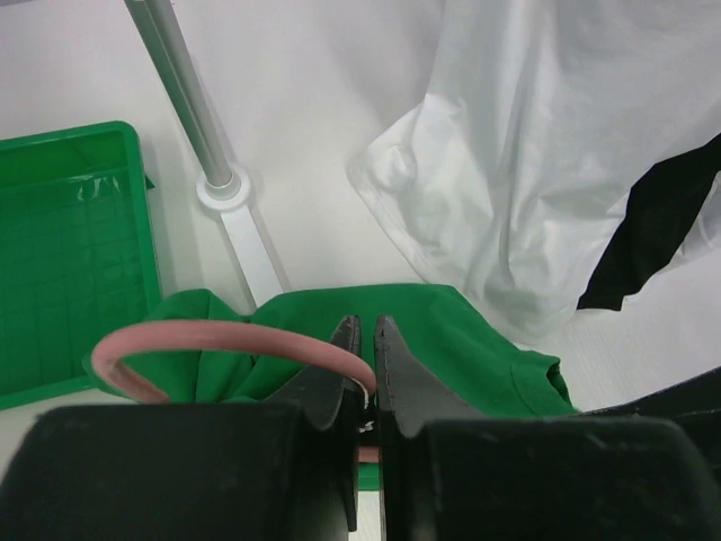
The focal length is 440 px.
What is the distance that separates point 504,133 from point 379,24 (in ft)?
0.883

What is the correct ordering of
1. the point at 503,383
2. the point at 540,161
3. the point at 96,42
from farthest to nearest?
the point at 96,42 → the point at 540,161 → the point at 503,383

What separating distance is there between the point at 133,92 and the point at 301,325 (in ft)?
1.126

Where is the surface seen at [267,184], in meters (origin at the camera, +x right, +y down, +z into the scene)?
(-0.109, -0.096, 0.484)

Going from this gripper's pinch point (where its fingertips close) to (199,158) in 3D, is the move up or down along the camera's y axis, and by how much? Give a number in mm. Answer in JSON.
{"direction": "up", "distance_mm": 119}

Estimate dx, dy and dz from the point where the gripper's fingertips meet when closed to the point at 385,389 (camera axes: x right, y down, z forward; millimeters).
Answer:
(3, 4, -63)

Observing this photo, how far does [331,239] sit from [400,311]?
11.6 centimetres

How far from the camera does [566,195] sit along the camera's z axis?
0.395m

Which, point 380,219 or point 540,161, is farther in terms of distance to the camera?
point 380,219

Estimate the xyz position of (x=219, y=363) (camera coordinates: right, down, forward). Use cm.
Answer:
(-13.0, 8.1, 38.7)

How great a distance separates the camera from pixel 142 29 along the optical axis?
25.1cm

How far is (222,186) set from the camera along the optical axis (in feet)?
1.411

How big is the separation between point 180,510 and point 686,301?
1.938 ft

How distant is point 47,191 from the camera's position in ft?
1.495

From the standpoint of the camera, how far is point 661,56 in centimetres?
31.3

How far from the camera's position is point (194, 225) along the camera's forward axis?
46.3 centimetres

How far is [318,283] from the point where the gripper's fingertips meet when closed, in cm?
31.2

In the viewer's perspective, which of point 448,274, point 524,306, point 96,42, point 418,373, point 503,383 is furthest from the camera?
point 96,42

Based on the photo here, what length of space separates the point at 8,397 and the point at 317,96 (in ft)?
1.381

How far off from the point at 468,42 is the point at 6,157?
44.1cm

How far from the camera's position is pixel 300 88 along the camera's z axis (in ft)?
1.718

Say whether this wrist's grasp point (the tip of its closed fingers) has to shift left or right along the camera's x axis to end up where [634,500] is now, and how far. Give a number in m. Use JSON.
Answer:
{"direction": "right", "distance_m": 0.017}

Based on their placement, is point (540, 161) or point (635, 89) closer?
point (635, 89)

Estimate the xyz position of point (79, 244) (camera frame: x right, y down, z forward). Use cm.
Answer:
(-29.2, -2.8, 44.4)

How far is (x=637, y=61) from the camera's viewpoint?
32.4 cm

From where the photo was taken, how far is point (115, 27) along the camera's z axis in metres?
0.525
